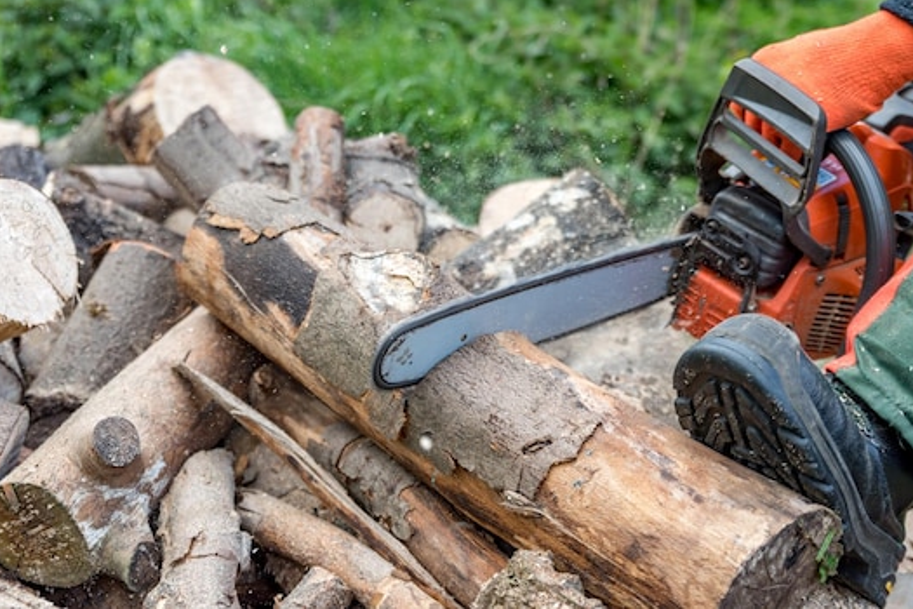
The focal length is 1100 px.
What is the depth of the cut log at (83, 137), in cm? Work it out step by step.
Edge pixels: (46, 158), (111, 134)
Actual size ≈ 23.9 cm
Size in pixels = √((111 - 46)² + (158 - 134)²) = 69 px
Depth = focal length × actual size / size in pixels = 1100 × 23.9 / 69 = 381.0 cm
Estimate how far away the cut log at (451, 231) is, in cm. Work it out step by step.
Edge pixels: (426, 201), (480, 238)
Actual size ≈ 18.8 cm
Size in pixels = √((480 - 426)² + (238 - 201)²) = 65 px
Depth = focal length × actual size / size in pixels = 1100 × 18.8 / 65 = 318.2 cm
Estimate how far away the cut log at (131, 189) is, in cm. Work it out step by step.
Edge pixels: (70, 167), (171, 213)
Actual size ≈ 34.4 cm
Size in pixels = √((171 - 70)² + (213 - 167)²) = 111 px
Depth = focal length × actual size / size in pixels = 1100 × 34.4 / 111 = 340.9 cm
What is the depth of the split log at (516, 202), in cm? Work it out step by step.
Edge pixels: (480, 235), (556, 177)
Actual size ≈ 30.7 cm
Size in pixels = √((556 - 480)² + (235 - 177)²) = 96 px
Depth = focal length × actual size / size in pixels = 1100 × 30.7 / 96 = 351.8 cm
